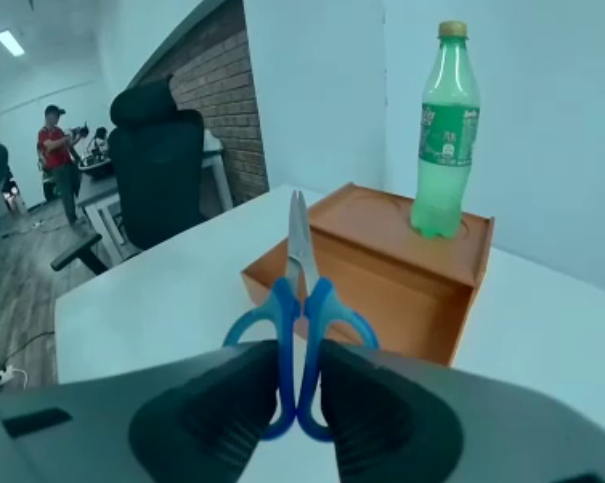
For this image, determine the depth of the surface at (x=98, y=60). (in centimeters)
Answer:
About 283.1 cm.
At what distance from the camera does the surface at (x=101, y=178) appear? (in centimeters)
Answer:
About 112.9 cm.
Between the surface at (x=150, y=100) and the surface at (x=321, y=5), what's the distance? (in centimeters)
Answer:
About 69.1 cm.
